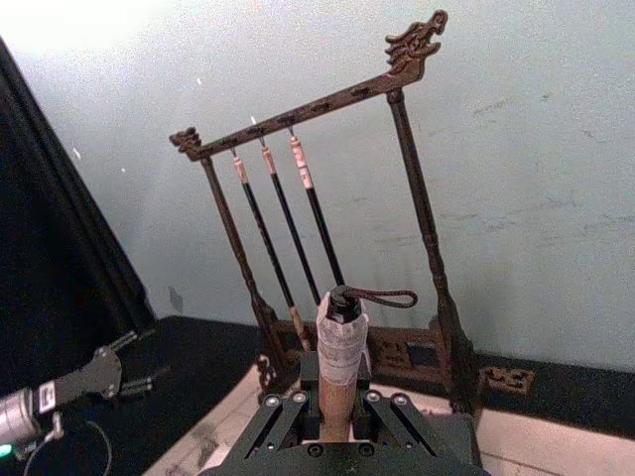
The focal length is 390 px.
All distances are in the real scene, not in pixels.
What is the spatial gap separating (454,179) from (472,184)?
1.9cm

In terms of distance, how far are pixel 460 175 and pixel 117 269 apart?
91.6cm

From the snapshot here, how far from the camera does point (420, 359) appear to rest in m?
0.441

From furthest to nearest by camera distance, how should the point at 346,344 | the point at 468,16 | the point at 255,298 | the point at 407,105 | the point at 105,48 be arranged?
the point at 105,48, the point at 255,298, the point at 407,105, the point at 468,16, the point at 346,344

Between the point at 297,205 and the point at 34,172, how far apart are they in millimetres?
754

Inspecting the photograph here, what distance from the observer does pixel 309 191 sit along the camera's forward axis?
376 mm

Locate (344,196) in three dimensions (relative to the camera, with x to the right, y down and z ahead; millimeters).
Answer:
(39, -55, 520)

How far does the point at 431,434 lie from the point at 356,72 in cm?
40.2

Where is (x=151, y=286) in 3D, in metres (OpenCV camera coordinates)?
(-0.430, 0.125, 1.022)

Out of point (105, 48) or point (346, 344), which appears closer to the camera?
point (346, 344)

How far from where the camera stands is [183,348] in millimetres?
800

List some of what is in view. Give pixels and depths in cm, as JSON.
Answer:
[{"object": "brush", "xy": [339, 362], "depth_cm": 11.7}]

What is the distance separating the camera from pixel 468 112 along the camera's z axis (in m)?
0.382

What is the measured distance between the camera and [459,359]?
362mm

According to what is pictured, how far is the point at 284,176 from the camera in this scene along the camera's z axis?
56.9 cm

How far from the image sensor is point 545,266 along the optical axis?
40.2 cm

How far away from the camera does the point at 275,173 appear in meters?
0.398

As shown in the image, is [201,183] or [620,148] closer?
[620,148]
